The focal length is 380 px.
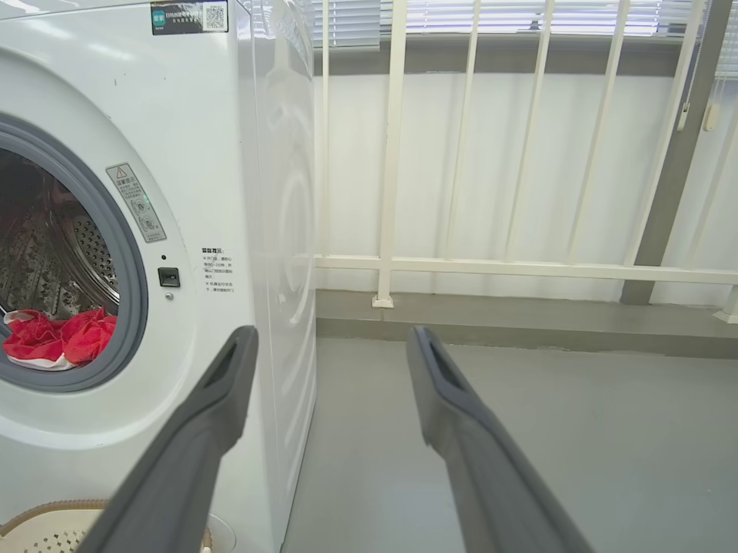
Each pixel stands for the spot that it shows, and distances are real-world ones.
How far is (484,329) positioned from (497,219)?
0.34 meters

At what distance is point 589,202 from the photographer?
1.19 m

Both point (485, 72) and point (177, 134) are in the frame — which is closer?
point (177, 134)

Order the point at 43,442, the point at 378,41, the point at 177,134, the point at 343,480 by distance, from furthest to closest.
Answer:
the point at 378,41 → the point at 343,480 → the point at 43,442 → the point at 177,134

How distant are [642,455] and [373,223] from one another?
82.1 centimetres

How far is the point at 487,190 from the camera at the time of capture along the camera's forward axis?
3.810 ft

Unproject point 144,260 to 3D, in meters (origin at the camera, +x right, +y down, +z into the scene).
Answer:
(-0.232, -0.017, 0.362)

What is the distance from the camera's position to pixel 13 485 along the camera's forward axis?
1.484 feet

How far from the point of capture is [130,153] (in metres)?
0.32

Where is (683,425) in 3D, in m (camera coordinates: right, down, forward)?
(0.661, 0.315, 0.849)

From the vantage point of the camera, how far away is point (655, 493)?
68.4 cm

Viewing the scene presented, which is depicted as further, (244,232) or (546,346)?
(546,346)

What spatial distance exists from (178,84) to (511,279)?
1194mm

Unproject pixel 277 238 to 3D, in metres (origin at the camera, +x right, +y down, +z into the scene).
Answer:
(-0.109, -0.046, 0.438)

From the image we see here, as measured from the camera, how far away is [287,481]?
553mm

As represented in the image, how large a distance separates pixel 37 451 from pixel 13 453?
0.145ft

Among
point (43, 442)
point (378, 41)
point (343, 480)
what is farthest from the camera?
point (378, 41)

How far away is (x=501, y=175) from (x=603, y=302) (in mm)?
548

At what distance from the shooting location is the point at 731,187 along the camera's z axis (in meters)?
1.12

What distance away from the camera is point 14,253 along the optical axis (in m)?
0.56

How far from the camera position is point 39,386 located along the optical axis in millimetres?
415

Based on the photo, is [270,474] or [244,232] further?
[270,474]

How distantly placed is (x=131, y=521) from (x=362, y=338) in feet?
3.57
